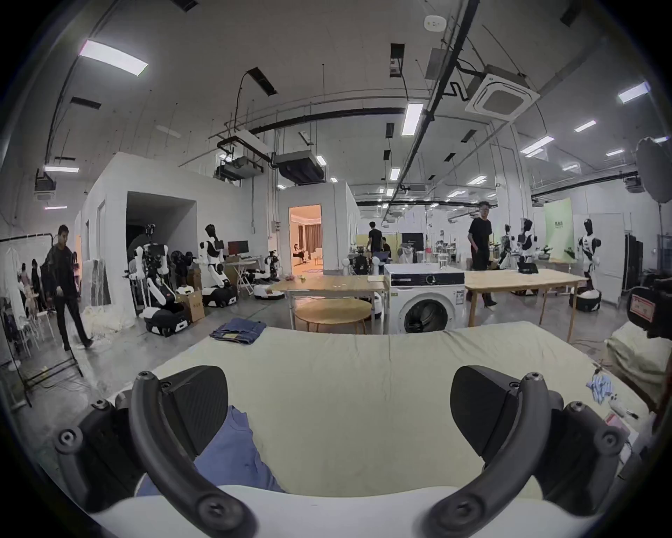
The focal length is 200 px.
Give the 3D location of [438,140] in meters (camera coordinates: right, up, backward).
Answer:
(3.970, 5.031, -6.090)

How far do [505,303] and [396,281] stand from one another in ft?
10.29

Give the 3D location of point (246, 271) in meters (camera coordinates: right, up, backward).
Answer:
(-1.956, -0.051, -4.085)

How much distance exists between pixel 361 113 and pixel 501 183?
510.3cm

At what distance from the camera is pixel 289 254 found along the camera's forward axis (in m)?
6.65

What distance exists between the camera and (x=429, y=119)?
3020 mm

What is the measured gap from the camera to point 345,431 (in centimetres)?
42.1

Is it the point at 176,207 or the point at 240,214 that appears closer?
the point at 176,207

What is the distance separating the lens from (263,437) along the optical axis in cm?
38.3

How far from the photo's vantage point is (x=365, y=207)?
7.75m

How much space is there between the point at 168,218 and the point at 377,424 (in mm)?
6224

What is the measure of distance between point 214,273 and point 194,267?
56.24 inches

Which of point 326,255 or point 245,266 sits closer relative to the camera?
point 245,266

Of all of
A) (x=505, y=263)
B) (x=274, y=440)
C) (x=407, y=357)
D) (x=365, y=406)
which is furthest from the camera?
(x=505, y=263)

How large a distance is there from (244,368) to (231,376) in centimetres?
7.6

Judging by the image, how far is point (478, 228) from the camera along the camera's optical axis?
9.480 feet

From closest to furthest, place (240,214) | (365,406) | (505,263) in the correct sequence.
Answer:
(365,406)
(505,263)
(240,214)

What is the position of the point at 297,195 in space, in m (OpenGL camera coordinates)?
(-1.314, 2.501, -6.330)

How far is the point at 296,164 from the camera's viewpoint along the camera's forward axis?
192.13 inches

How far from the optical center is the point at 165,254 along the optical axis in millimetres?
2191

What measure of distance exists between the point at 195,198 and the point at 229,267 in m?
1.94

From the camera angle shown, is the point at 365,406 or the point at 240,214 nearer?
the point at 365,406

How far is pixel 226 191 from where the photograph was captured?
195.49 inches
